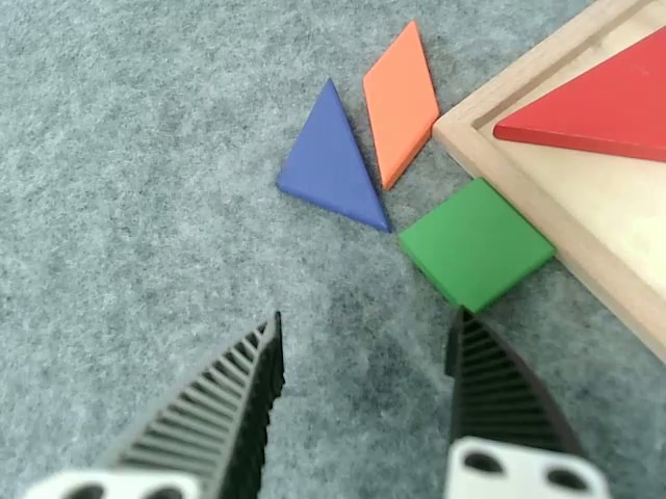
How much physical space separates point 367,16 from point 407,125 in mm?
66

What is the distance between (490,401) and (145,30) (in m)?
0.227

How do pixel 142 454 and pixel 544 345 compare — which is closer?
pixel 142 454

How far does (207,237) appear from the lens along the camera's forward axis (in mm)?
184

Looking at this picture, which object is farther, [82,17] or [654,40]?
[82,17]

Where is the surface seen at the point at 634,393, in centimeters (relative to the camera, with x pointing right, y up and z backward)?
(9.0, -4.2, -14.0)

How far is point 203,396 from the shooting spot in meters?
0.094

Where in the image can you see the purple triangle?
(333,162)

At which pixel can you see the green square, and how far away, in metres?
[478,244], 0.153 metres

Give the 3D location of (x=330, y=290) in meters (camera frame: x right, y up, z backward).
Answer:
(0.000, -0.014, -0.167)

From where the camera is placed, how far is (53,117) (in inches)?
8.58

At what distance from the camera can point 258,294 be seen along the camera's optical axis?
0.172 m

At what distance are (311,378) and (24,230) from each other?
0.140 metres

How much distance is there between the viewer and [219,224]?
18.5 cm

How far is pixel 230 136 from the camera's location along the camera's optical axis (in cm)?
19.8

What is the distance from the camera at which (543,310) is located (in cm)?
15.2

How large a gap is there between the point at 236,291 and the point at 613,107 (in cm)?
14.6

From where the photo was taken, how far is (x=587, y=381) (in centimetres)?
14.3

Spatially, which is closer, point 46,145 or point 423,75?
point 423,75
